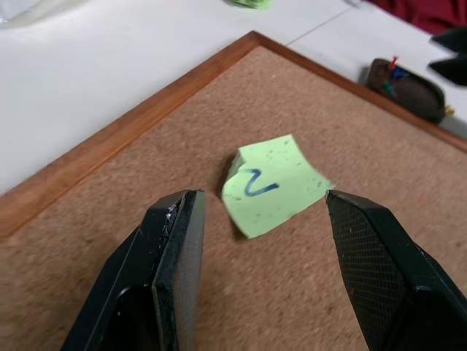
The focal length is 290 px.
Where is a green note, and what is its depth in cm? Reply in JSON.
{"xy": [271, 184], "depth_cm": 17.6}
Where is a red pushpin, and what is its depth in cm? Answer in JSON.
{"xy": [391, 67], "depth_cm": 31.8}
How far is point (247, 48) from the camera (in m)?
0.276
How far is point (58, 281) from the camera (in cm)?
11.8
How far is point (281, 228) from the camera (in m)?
0.159
